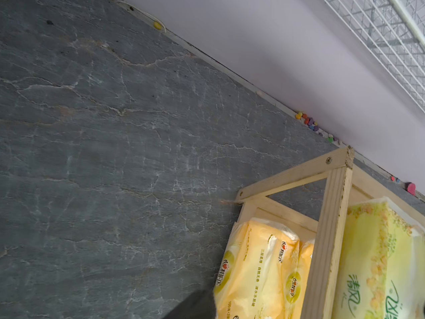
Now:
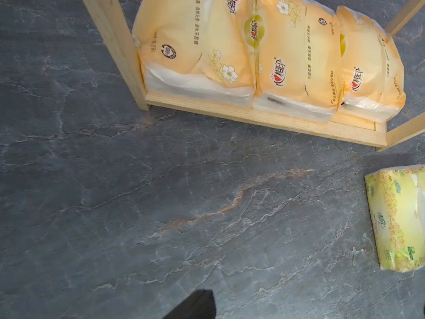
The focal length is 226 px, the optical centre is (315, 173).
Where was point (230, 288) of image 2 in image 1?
out of view
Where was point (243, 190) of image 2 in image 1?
out of view
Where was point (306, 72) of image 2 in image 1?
hidden
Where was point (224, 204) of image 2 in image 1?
out of view
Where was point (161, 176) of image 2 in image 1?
out of view
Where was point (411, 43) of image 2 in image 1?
hidden
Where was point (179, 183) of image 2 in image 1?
out of view
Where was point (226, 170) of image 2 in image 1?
out of view
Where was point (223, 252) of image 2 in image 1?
out of view
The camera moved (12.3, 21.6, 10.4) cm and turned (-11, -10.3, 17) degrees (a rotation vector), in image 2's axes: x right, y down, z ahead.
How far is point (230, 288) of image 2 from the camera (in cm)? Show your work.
In image 1: out of view, so can't triangulate
Depth ≈ 22.9 cm
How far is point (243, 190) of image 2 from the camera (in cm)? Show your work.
In image 1: out of view, so can't triangulate
Depth ≈ 25.4 cm
